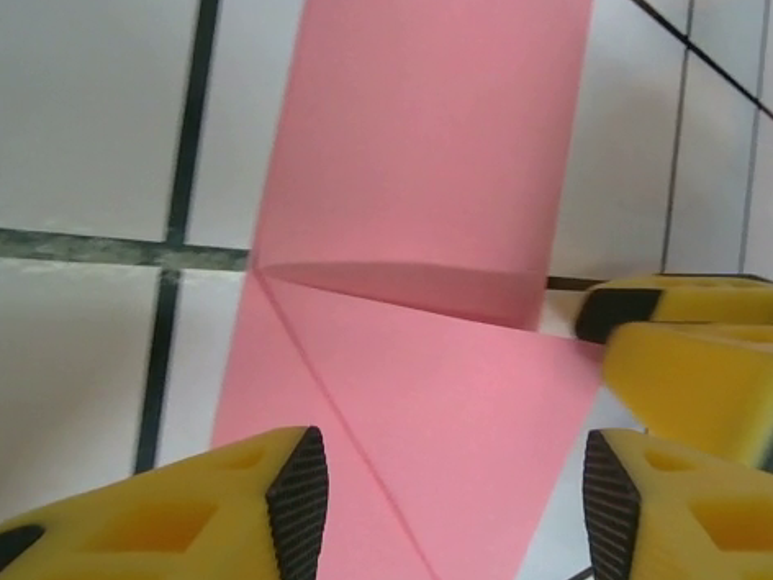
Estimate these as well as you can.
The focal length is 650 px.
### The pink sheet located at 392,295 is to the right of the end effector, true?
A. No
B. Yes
A

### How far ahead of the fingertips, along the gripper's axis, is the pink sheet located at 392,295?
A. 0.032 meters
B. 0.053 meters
B

